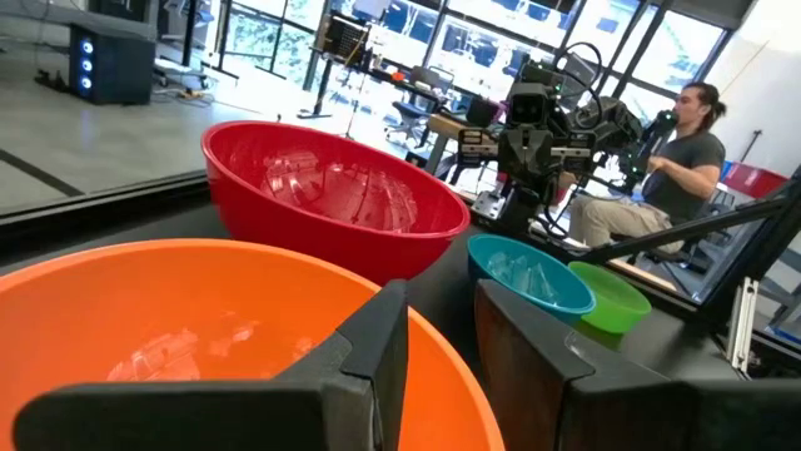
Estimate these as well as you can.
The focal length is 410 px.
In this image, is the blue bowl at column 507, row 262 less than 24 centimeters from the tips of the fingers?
No
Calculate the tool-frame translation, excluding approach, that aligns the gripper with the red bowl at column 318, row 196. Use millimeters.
To line the gripper up with the red bowl at column 318, row 196 in its own frame, it should move 110 millimeters to the left and 68 millimeters down.
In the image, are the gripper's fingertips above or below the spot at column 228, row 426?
In the image, the gripper's fingertips are above the spot at column 228, row 426.
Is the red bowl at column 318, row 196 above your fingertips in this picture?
Yes.
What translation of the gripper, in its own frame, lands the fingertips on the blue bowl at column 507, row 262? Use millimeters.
You'd move 124 millimeters to the right, 166 millimeters down and 389 millimeters forward.
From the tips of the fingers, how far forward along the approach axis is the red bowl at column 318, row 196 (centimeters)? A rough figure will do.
Around 36 centimeters to go.
